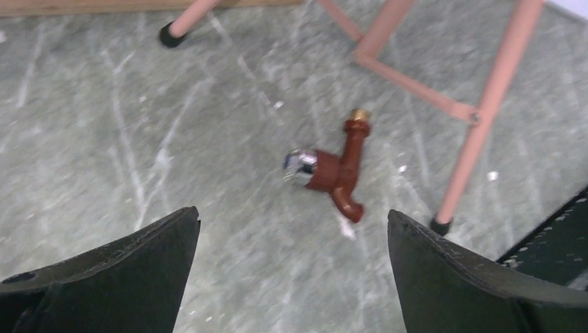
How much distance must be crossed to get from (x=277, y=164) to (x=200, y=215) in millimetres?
86

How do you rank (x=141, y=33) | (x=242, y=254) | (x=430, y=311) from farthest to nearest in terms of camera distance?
1. (x=141, y=33)
2. (x=242, y=254)
3. (x=430, y=311)

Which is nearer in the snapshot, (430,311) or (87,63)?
(430,311)

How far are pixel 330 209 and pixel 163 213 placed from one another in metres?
0.155

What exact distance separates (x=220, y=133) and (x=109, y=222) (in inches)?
4.93

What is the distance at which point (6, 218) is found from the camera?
0.298m

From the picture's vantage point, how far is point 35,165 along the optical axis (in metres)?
0.310

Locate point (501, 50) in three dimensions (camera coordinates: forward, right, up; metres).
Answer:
(0.196, 0.118, 0.066)

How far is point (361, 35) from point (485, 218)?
238 millimetres

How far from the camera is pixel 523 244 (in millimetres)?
366

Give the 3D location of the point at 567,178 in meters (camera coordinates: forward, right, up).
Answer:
(0.389, 0.315, -0.014)

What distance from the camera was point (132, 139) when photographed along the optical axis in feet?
1.072

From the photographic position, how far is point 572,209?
0.380m

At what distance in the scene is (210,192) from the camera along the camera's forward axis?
0.327 meters

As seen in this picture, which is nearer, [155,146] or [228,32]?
[155,146]

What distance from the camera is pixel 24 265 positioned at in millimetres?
293

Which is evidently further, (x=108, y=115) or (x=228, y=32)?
(x=228, y=32)

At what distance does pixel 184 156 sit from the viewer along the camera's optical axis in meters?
0.330

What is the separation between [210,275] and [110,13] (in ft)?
0.880

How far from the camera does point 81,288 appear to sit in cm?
7.3

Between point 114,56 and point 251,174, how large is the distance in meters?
0.172

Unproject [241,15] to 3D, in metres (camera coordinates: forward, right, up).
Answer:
(0.368, -0.053, 0.155)

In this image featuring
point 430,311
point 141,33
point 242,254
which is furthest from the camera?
point 141,33
